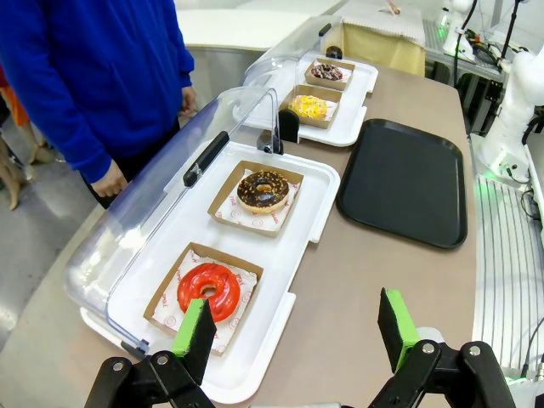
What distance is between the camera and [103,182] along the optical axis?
54.7cm

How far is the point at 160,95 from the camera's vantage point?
609 mm

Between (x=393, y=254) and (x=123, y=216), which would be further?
(x=393, y=254)

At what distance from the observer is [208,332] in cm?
12.3

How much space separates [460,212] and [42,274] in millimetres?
1904

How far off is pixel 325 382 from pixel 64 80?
2.174 feet

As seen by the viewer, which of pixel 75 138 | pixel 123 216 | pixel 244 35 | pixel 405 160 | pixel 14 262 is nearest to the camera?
pixel 123 216

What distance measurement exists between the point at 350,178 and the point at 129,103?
18.92 inches

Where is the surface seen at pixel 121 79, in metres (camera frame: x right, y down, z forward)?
(-0.305, -0.273, 0.499)

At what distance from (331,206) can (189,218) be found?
0.26 meters

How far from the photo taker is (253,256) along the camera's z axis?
0.49 metres

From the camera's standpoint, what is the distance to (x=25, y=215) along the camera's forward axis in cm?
159.9

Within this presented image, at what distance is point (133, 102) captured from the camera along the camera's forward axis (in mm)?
557

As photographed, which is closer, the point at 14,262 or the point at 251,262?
the point at 251,262

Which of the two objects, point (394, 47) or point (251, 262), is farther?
point (394, 47)

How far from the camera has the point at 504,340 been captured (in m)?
0.50

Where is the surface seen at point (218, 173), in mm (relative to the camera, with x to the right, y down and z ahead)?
(-123, -95, 615)

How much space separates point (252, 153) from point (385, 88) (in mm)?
531

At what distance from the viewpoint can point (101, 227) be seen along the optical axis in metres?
0.33

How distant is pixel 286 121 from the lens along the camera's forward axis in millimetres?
640

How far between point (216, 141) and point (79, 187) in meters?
1.86

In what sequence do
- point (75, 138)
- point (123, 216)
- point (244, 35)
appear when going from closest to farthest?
point (123, 216), point (75, 138), point (244, 35)

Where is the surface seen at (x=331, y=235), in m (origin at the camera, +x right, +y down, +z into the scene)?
(0.093, 0.026, 0.526)
